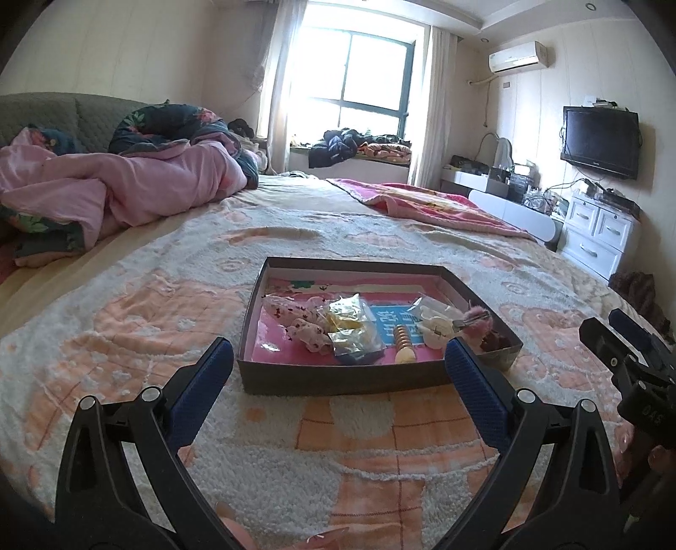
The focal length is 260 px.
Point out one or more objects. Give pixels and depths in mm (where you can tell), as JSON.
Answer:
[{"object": "shallow dark cardboard box", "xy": [338, 383], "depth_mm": 203}, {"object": "gold spiral hair tie", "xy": [403, 338]}, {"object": "white clip", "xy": [437, 328], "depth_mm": 282}, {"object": "wall television", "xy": [599, 141]}, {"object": "pink blanket", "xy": [430, 207]}]

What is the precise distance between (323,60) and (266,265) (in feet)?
11.62

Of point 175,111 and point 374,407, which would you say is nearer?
point 374,407

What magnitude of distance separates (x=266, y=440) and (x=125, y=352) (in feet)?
0.60

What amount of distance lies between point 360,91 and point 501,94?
6.011 feet

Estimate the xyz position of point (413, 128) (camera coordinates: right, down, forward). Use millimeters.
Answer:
(932, -1716, 2744)

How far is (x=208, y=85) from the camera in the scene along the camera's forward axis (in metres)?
2.10

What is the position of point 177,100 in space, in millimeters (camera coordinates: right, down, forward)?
(-1480, -1560, 1691)

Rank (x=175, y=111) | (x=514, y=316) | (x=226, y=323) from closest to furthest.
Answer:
(x=226, y=323), (x=514, y=316), (x=175, y=111)

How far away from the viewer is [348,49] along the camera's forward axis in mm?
2579

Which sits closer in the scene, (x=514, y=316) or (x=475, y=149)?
(x=514, y=316)

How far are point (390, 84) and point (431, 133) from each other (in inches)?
44.45

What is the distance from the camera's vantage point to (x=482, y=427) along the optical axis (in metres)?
0.07

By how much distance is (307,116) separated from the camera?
2.90 m

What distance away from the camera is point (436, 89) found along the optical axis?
2292 millimetres

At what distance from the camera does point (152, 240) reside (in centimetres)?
47.8

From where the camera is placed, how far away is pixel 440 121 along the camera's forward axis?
2.48 m

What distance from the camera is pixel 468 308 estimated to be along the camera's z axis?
35.0 centimetres
